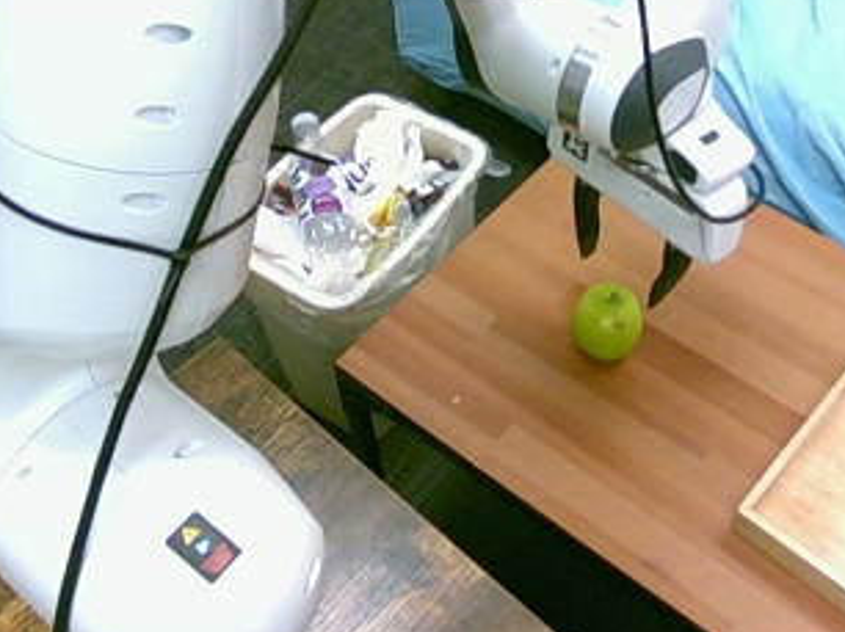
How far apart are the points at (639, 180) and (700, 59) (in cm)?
17.3
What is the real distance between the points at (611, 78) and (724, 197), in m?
0.180
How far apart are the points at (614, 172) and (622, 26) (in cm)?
21.1
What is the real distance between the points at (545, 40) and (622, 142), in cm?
9.2
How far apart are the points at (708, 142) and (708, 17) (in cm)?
11.0
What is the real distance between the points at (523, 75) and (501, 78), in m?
0.022
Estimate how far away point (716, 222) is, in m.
0.884
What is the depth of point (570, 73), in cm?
77.8
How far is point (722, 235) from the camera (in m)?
0.897
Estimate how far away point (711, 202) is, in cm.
87.6
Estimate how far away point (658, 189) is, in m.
0.929
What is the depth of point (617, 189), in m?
0.968
